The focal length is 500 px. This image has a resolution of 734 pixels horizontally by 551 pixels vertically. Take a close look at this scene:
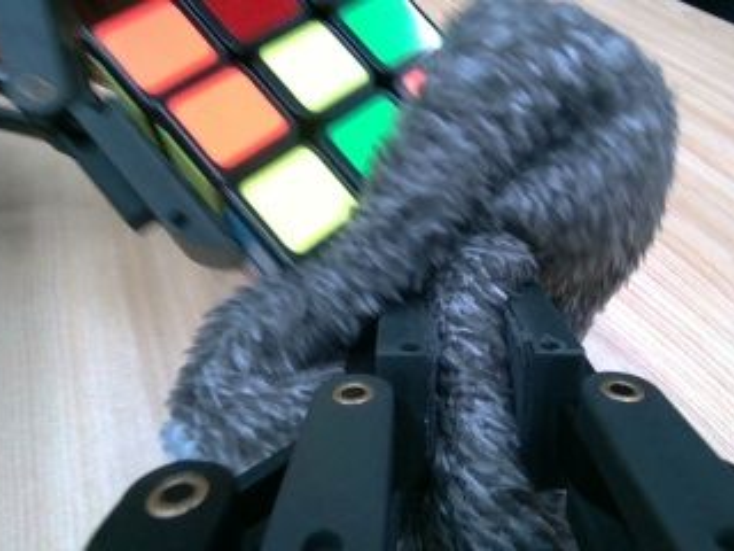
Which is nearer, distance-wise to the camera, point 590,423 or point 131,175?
point 590,423

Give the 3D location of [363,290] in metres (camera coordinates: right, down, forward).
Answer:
(0.000, 0.003, 0.087)

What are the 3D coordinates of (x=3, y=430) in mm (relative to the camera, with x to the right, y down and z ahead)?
(-137, 59, 203)

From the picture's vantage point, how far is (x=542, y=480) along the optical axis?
74 millimetres

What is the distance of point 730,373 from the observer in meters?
0.195

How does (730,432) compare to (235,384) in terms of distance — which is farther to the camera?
(730,432)

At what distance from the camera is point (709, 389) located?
19.2 cm

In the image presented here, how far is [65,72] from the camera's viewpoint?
0.331 feet

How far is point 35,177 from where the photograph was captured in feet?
1.007

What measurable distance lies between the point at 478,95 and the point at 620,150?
0.027 m

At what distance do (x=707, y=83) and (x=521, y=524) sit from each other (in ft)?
1.315

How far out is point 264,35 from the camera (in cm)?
13.4

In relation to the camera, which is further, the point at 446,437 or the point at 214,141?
the point at 214,141

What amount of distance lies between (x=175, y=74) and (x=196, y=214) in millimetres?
43

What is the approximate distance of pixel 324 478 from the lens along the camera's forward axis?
0.181 ft

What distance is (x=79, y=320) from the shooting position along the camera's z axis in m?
0.235

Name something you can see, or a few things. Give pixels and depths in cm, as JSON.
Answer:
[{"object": "fuzzy grey duster", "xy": [526, 148], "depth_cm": 8.6}]

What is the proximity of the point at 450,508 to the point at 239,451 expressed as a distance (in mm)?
35
